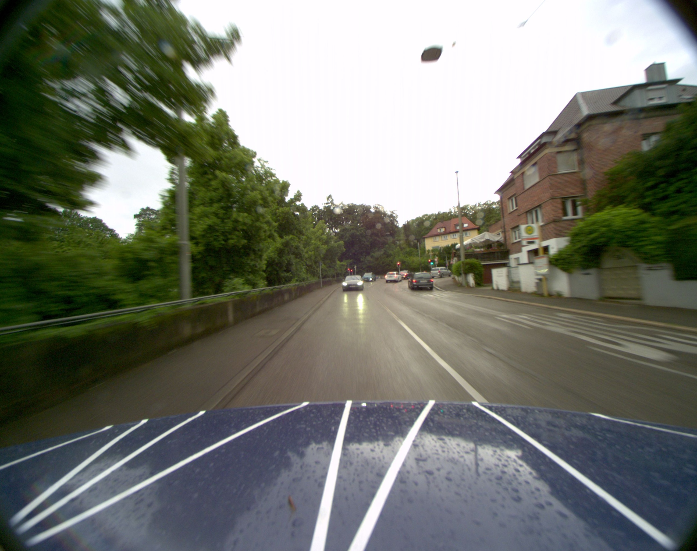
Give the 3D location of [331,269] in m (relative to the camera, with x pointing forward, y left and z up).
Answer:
(41.22, 3.08, 1.37)

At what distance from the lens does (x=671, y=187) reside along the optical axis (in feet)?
32.7

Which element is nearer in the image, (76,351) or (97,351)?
(76,351)

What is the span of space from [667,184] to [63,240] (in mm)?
18468

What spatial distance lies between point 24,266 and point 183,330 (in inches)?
104

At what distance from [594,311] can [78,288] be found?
13621 mm

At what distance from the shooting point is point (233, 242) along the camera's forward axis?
9186 mm

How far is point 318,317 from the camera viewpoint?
377 inches

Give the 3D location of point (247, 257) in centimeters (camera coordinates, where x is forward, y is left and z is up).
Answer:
(1121, 469, 94)

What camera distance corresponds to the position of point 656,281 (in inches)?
284

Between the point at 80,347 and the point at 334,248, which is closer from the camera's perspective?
the point at 80,347

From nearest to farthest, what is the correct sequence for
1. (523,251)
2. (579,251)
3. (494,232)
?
(579,251), (523,251), (494,232)

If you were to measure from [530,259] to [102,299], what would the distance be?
21.8 metres

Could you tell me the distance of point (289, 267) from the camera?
1880cm

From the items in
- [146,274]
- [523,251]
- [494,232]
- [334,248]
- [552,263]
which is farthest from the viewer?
[334,248]

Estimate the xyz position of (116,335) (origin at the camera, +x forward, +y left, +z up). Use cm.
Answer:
(371, 355, -87)

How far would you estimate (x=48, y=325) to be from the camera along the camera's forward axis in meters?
4.49

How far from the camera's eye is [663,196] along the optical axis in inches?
396

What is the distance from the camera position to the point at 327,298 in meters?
16.2

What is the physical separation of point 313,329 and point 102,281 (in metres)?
5.38

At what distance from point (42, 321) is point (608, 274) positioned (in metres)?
15.1

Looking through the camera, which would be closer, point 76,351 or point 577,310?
point 76,351

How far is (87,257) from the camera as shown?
18.8ft
